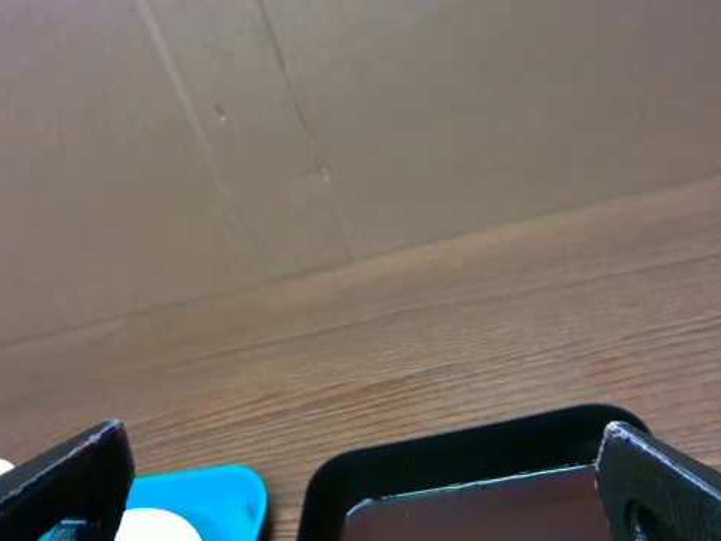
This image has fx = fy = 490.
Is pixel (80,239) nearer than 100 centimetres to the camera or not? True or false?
True
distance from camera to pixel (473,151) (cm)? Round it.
58 centimetres, roughly.
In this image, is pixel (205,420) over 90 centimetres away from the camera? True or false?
False
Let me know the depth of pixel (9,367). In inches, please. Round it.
About 29 inches from the camera.
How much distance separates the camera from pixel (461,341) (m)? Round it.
0.43 metres, roughly.
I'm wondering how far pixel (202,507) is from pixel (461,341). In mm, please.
243 millimetres or so.
